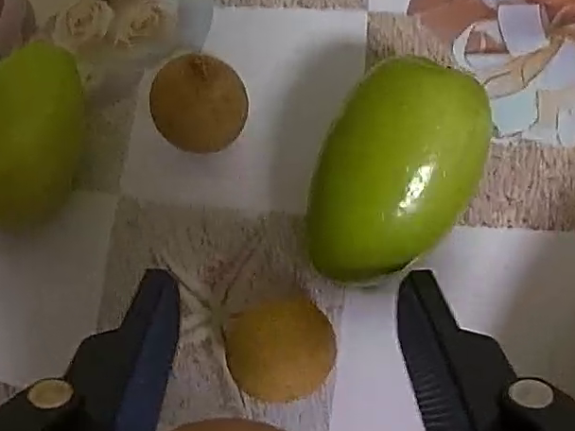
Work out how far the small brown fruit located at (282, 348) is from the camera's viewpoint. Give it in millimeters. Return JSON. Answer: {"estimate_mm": 120}
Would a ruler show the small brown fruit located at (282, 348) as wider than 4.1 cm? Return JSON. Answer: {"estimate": false}
